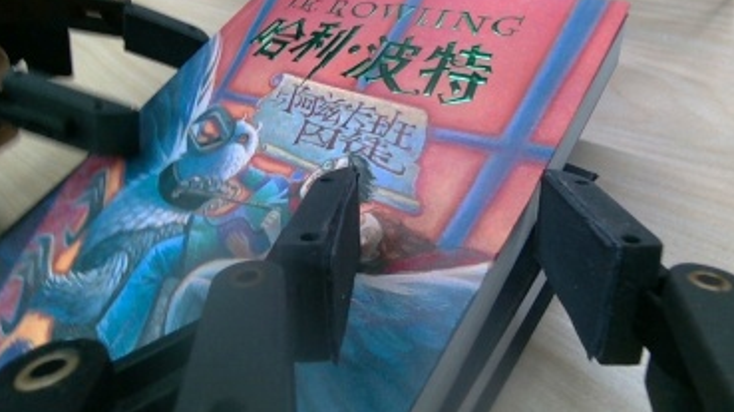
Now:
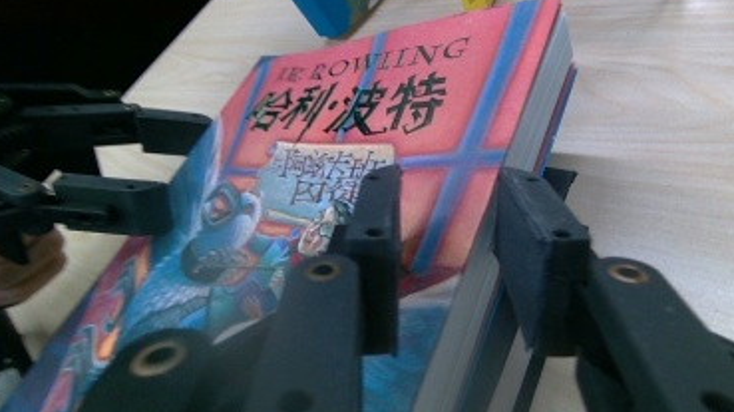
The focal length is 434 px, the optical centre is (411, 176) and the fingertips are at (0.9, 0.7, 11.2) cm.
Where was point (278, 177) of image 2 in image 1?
[282, 111]
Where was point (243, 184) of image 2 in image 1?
[239, 111]
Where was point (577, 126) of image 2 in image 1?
[597, 124]
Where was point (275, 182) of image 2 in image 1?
[277, 115]
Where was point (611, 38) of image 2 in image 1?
[650, 39]
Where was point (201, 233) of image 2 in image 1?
[186, 156]
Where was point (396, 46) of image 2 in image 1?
[437, 5]
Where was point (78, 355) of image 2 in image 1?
[31, 264]
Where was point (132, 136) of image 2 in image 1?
[116, 30]
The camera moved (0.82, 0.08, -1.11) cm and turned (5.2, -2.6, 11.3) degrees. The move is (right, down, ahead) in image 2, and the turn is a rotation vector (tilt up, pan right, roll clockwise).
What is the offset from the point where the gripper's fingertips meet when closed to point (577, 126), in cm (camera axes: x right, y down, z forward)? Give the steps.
Same point in image 1: (597, 124)
Lens distortion: small
Corrected for the turn = (597, 124) rotated by (-5.2, 2.6, -11.3) degrees = (608, 125)
Parallax in x = 608 - 577 = 31 px
Pixels from centre = 608 - 411 = 197 px
Depth = (focal length * move right - pixels from centre * move ahead) / parallax = (434 * 0.82 - 197 * (-1.11)) / 31 = (355.88 - (-218.67)) / 31 = 574.55 / 31 = 18.5 cm
Right of the camera = (x - centre x) * depth / focal length = (577 - 411) * 18.5 / 434 = 7.1 cm
Down from the camera = (y - centre y) * depth / focal length = (126 - 176) * 18.5 / 434 = -2.1 cm
Offset = (right, down, depth) - fingertips = (7.1, -2.1, 18.5) - (0.9, 0.7, 11.2) = (6.2, -2.8, 7.3) cm
Between the fingers? no
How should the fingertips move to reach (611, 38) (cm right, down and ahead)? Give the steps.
Same point in image 1: (650, 39)
Lens distortion: small
Corrected for the turn = (650, 39) rotated by (-5.2, 2.6, -11.3) degrees = (641, 33)
Parallax in x = 641 - 611 = 30 px
Pixels from centre = 641 - 411 = 230 px
Depth = (focal length * move right - pixels from centre * move ahead) / parallax = (434 * 0.82 - 230 * (-1.11)) / 30 = (355.88 - (-255.3)) / 30 = 611.18 / 30 = 20.4 cm
Right of the camera = (x - centre x) * depth / focal length = (611 - 411) * 20.4 / 434 = 9.4 cm
Down from the camera = (y - centre y) * depth / focal length = (38 - 176) * 20.4 / 434 = -6.5 cm
Offset = (right, down, depth) - fingertips = (9.4, -6.5, 20.4) - (0.9, 0.7, 11.2) = (8.5, -7.2, 9.2) cm
Between the fingers? no
